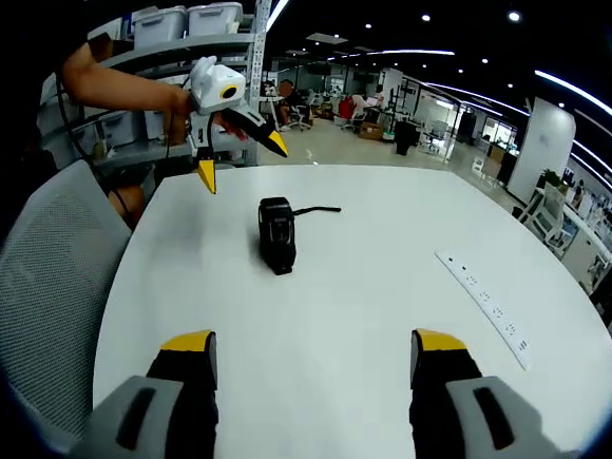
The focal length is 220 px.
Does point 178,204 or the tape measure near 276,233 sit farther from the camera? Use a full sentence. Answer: Between point 178,204 and the tape measure near 276,233, the greater distance from the camera belongs to point 178,204.
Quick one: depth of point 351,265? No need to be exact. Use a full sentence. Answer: Point 351,265 lies at roughly 340 mm from the camera.
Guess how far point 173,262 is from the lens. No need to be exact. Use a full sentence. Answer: Measured from the camera, point 173,262 is 306 mm away.
